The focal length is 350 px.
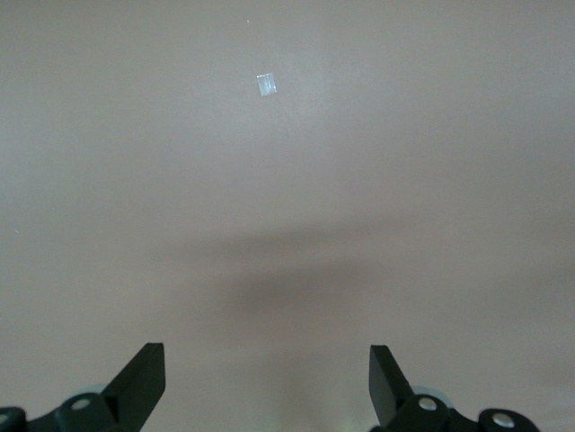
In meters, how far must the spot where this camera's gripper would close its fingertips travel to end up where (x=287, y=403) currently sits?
0.525

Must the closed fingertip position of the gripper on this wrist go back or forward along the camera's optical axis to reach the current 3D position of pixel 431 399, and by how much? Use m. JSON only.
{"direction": "back", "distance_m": 0.056}

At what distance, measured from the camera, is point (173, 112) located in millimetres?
528

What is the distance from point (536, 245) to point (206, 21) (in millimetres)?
626

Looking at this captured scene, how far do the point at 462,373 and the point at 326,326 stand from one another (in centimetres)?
25.8

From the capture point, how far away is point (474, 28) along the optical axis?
1.662 ft

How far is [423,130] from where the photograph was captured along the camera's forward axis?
0.534 m

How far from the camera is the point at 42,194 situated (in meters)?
0.550

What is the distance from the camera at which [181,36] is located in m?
0.507

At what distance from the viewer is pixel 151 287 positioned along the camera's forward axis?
22.77 inches

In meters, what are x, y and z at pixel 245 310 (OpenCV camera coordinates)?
(-0.075, 0.151, 0.586)

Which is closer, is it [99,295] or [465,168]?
[465,168]

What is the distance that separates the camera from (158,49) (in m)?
0.511

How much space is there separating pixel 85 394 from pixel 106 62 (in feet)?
1.770

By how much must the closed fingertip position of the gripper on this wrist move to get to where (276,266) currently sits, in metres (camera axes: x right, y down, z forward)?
(-0.013, 0.015, 0.408)

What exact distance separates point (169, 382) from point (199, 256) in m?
0.236

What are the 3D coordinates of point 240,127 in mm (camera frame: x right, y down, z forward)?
(-76, -141, 532)

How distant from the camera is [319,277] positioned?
576 mm

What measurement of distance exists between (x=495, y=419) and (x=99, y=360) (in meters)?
0.667

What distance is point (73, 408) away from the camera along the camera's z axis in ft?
0.333

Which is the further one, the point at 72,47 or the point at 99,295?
the point at 99,295

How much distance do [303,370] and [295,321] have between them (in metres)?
0.093

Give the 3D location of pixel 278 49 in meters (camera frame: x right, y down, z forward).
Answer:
(-0.018, -0.252, 0.511)

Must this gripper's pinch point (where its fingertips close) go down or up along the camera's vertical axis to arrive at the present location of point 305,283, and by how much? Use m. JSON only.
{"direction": "down", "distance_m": 0.042}
